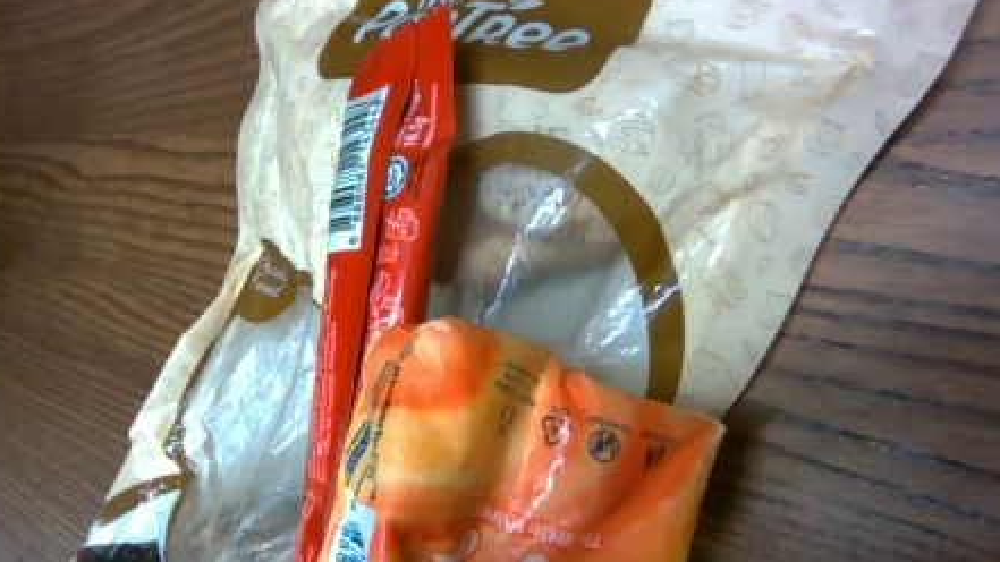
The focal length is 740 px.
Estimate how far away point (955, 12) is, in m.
0.102
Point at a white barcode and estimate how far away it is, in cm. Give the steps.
Position in the image: (366, 107)
Edge pixels: (340, 249), (367, 95)
Size in the image = √((367 − 340)² + (249 − 95)²) = 156 px
Real size ≈ 3.0 cm
Distance from the camera = focal length × real size ÷ size in the image = 740 × 3.0 ÷ 156 = 14.2 cm
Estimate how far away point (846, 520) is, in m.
0.117
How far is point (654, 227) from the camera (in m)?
0.117
